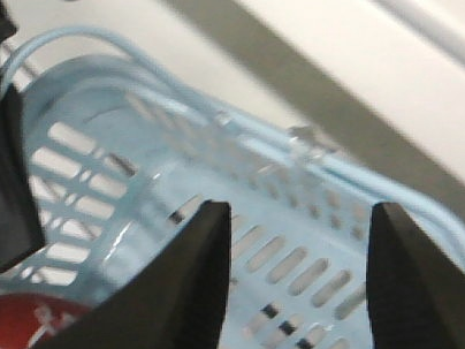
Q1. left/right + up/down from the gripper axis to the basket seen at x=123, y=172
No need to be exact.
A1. 13cm to the left, 13cm down

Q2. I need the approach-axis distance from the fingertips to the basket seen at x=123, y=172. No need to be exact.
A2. about 27cm

